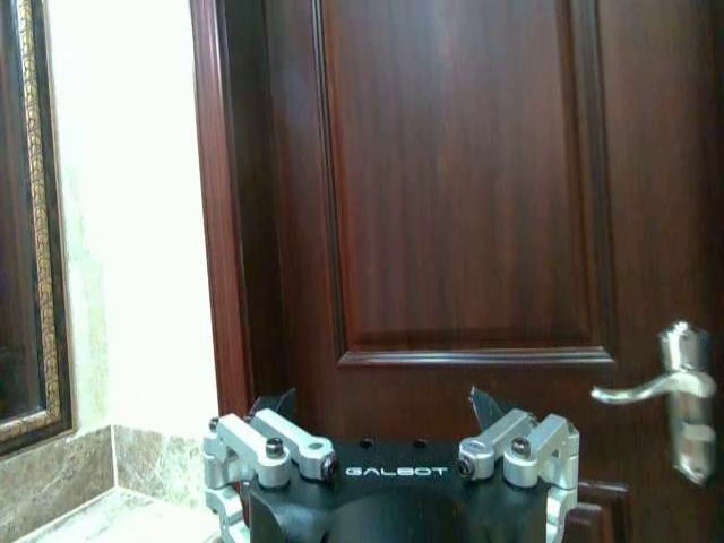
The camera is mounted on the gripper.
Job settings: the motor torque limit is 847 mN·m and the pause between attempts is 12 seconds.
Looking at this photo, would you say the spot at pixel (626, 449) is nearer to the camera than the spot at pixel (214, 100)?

Yes.

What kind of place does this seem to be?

It seems to be an indoor room, with a pale wall and stone-like tiles in the corner.

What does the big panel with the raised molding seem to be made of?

Dark reddish-brown wood

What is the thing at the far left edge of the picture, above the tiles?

It looks like a mirror or picture with an ornate gold and dark frame.

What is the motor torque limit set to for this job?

The motor torque limit is set to 847 mN·m.

